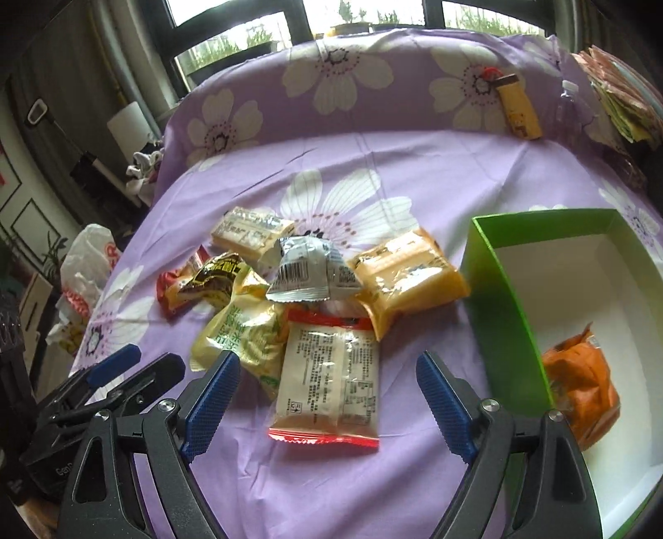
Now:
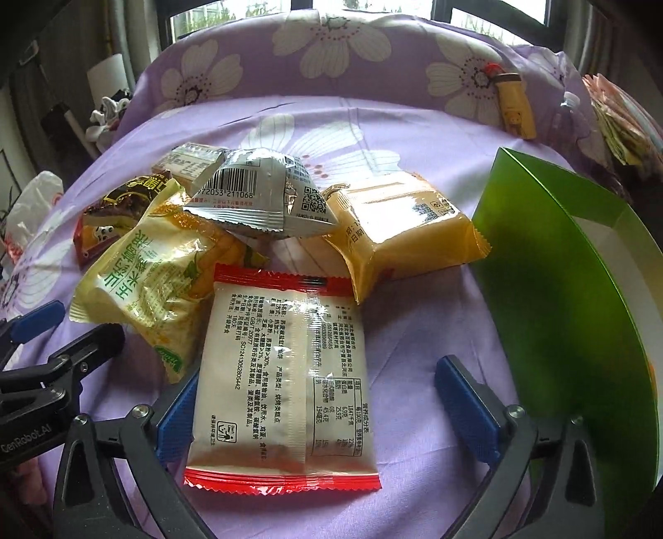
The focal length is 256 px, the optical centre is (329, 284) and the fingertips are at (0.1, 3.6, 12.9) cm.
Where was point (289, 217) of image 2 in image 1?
[332, 289]
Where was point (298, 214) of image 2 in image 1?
[337, 285]
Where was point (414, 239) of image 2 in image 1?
[415, 294]
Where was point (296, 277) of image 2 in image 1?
[339, 318]
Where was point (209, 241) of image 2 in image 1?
[282, 305]
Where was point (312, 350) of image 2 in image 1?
[346, 364]
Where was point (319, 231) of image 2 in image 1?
[352, 293]
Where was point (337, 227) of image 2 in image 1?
[363, 289]
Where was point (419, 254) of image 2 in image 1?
[419, 302]
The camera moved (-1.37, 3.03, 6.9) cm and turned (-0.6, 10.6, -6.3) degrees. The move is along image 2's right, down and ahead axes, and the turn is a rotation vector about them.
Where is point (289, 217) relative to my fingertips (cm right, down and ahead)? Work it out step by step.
In image 1: (332, 289)
Lens distortion: small
Corrected for the turn = (332, 289) rotated by (0.6, -10.6, 6.3) degrees = (284, 284)
Shift in y = 284 - 217 = 67 px
Pixels from centre = 284 - 284 = 0 px
Depth = (focal length * move down - pixels from centre * move ahead) / shift = (256 * 3.03 - 0 * 6.9) / 67 = (775.68 - 0) / 67 = 775.68 / 67 = 11.6 cm
Right of the camera = (x - centre x) * depth / focal length = (289 - 329) * 11.6 / 256 = -1.8 cm
Down from the camera = (y - centre y) * depth / focal length = (217 - 284) * 11.6 / 256 = -3.0 cm
Offset = (right, down, depth) - fingertips = (-1.8, -3.0, 11.6) - (0.1, 3.6, 12.9) = (-1.9, -6.6, -1.3) cm
Between the fingers? no
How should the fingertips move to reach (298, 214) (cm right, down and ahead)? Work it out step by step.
In image 1: (337, 285)
Lens distortion: small
Corrected for the turn = (337, 285) rotated by (0.6, -10.6, 6.3) degrees = (289, 281)
Shift in y = 281 - 214 = 67 px
Pixels from centre = 281 - 284 = -3 px
Depth = (focal length * move down - pixels from centre * move ahead) / shift = (256 * 3.03 - (-3) * 6.9) / 67 = (775.68 - (-20.7)) / 67 = 796.38 / 67 = 11.9 cm
Right of the camera = (x - centre x) * depth / focal length = (298 - 329) * 11.9 / 256 = -1.4 cm
Down from the camera = (y - centre y) * depth / focal length = (214 - 284) * 11.9 / 256 = -3.3 cm
Offset = (right, down, depth) - fingertips = (-1.4, -3.3, 11.9) - (0.1, 3.6, 12.9) = (-1.5, -6.9, -1.0) cm
Between the fingers? no
